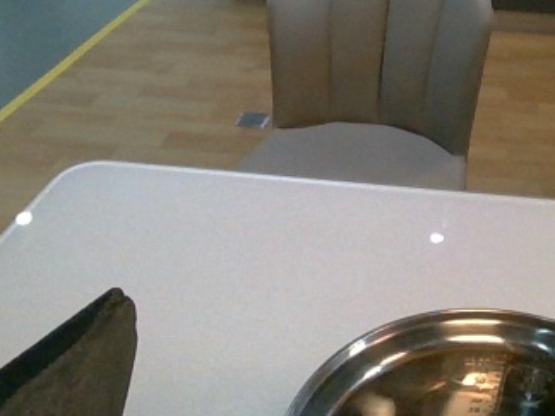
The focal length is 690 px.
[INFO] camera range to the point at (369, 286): 66.0 cm
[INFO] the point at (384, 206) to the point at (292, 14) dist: 79.6 cm
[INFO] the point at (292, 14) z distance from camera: 145.2 cm
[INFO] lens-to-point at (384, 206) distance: 77.6 cm
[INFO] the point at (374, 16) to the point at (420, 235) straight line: 88.7 cm
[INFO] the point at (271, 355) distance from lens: 59.0 cm
